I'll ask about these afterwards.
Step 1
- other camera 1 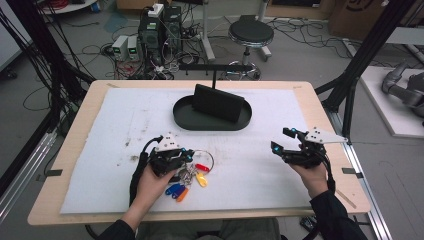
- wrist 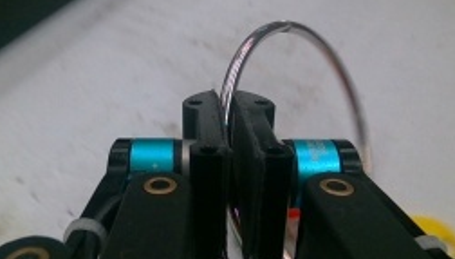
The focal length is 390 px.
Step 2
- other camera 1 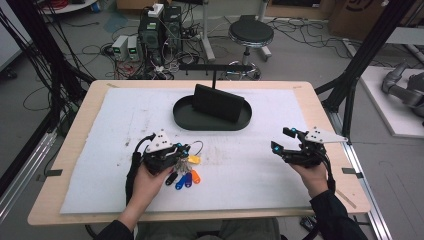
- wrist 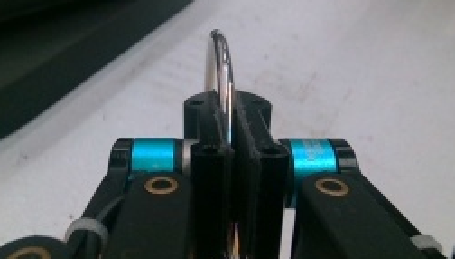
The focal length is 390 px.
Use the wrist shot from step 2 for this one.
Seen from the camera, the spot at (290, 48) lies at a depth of 26.8 centimetres.
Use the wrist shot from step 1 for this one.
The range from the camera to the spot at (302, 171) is 8.7 centimetres.
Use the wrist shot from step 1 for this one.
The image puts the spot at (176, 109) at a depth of 17.6 centimetres.
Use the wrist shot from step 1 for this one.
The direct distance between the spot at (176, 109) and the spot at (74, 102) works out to 4.6 centimetres.
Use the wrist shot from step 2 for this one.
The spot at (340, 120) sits 22.4 centimetres from the camera.
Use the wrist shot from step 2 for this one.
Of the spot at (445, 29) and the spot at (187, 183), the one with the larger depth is the spot at (445, 29).
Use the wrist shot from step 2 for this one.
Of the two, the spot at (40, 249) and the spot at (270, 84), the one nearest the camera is the spot at (40, 249).
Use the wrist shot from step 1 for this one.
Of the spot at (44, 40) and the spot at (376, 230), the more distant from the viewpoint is the spot at (44, 40).
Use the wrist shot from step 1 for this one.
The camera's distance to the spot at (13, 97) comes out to 16.9 centimetres.
